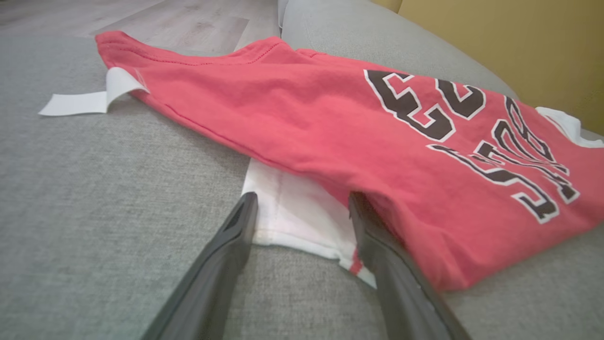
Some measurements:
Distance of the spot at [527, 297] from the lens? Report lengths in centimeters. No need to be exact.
about 10 cm
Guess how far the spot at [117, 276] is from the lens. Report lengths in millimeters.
about 77 mm
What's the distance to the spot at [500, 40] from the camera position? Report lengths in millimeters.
about 653 mm
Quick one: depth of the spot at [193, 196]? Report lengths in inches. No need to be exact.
about 4 in
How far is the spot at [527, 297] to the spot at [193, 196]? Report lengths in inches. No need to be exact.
about 6 in
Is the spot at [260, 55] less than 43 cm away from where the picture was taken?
yes
